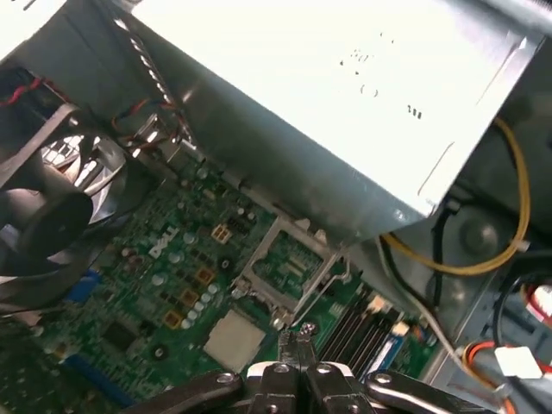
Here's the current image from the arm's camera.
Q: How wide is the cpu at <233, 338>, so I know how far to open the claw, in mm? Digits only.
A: 35
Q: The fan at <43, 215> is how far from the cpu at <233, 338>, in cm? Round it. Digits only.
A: 14
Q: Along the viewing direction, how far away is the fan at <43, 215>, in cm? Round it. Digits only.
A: 14
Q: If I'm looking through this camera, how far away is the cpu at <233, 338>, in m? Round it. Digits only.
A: 0.23
